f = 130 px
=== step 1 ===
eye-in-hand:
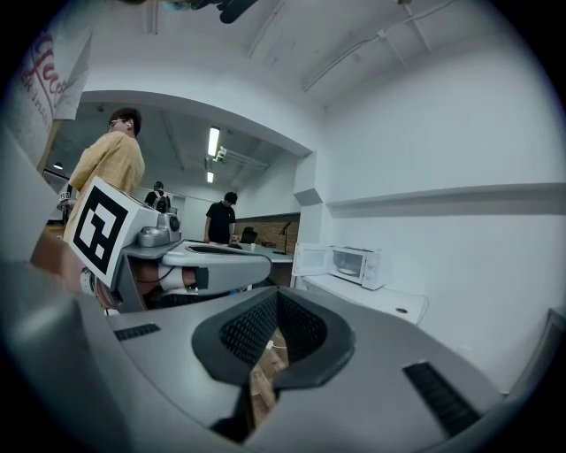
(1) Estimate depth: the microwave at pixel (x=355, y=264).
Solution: Approximately 1.15 meters
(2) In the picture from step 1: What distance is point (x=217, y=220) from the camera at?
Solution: Approximately 2.05 meters
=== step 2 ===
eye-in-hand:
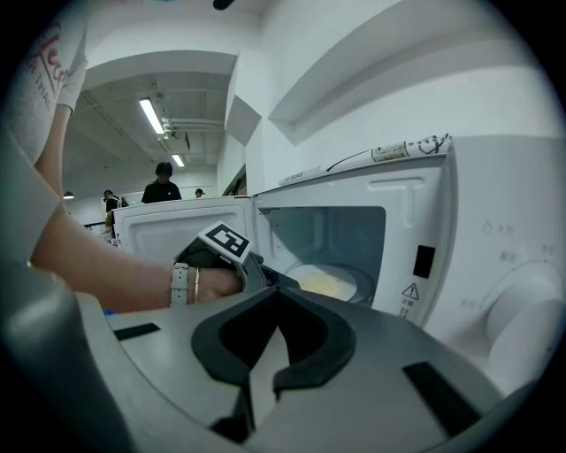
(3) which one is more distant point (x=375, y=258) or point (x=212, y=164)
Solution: Point (x=212, y=164)
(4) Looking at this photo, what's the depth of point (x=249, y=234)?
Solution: Approximately 0.34 meters
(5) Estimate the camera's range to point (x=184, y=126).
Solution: Approximately 2.14 meters
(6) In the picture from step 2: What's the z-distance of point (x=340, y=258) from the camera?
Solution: Approximately 0.43 meters
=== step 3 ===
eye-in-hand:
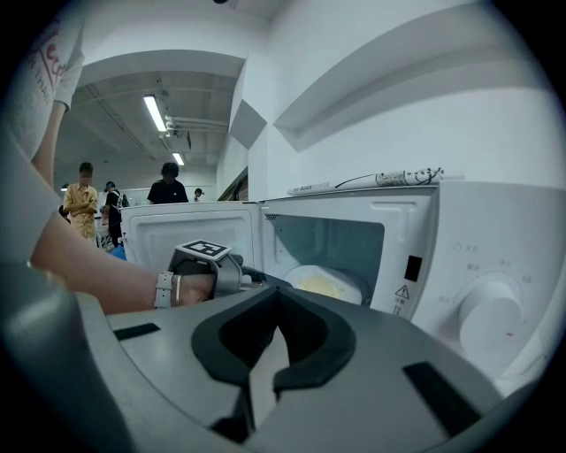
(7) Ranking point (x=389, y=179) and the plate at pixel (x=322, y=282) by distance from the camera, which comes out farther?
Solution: The plate at pixel (x=322, y=282)
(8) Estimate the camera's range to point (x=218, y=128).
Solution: Approximately 2.47 meters
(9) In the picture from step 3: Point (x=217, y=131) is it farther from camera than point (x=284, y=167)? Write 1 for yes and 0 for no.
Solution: 1
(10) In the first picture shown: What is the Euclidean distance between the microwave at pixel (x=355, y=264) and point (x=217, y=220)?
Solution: Approximately 2.03 meters
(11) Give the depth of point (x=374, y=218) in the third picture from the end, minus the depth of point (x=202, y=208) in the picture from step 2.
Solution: 0.86 meters
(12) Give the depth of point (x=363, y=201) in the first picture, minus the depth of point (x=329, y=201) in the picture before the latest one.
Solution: 1.08 meters
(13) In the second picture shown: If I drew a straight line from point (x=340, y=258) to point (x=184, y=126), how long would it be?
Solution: Approximately 3.69 meters
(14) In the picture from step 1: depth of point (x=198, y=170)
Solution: Approximately 5.14 meters
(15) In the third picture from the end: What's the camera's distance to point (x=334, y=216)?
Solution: Approximately 1.57 meters
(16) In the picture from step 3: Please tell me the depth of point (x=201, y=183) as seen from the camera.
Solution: Approximately 4.62 meters
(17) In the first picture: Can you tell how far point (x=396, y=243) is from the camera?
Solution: Approximately 0.93 meters
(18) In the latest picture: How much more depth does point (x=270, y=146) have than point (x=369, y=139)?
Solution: Approximately 0.29 meters
